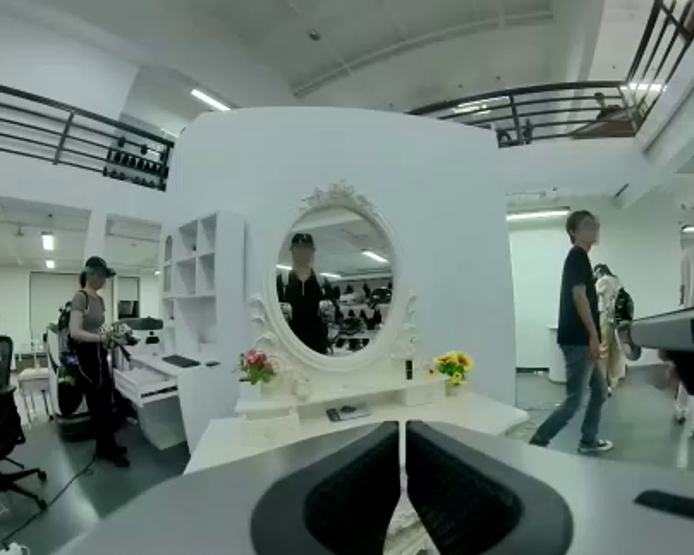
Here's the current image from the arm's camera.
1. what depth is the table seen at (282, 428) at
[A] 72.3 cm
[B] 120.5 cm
[A] 72.3 cm
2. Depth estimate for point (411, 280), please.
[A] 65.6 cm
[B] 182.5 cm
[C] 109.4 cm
[C] 109.4 cm
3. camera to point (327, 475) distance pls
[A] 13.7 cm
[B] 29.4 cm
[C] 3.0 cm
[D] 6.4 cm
[D] 6.4 cm
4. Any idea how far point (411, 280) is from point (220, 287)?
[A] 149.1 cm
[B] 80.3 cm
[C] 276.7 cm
[A] 149.1 cm
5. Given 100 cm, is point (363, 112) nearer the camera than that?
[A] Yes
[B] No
[B] No
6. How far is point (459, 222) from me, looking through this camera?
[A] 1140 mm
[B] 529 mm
[A] 1140 mm
